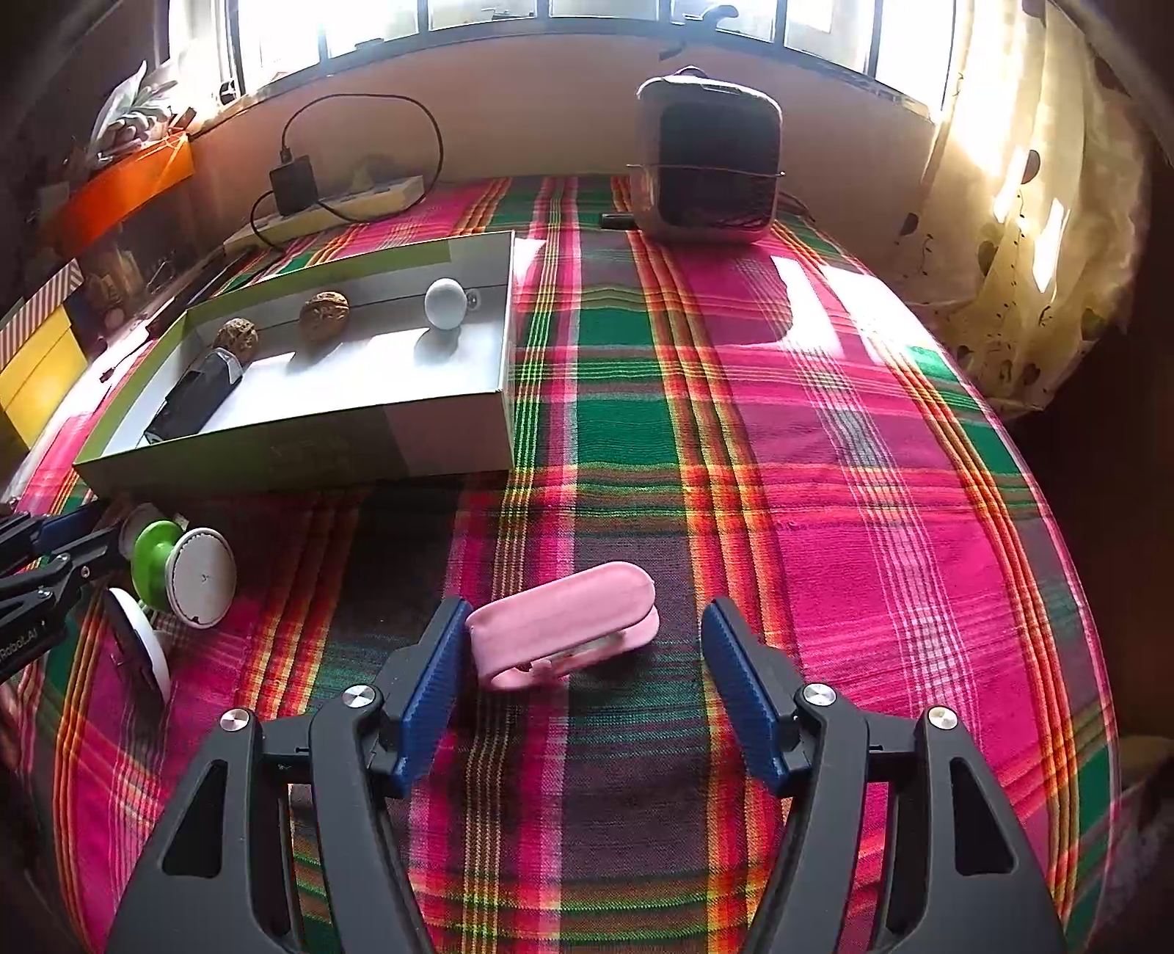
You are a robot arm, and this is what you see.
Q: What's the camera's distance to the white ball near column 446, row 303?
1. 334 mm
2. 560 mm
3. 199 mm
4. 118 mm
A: 3
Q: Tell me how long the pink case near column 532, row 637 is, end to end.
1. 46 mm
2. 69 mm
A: 1
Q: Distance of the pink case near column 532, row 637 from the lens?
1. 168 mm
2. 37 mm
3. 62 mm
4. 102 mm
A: 4
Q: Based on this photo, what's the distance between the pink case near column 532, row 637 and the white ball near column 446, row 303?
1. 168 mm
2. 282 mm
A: 1
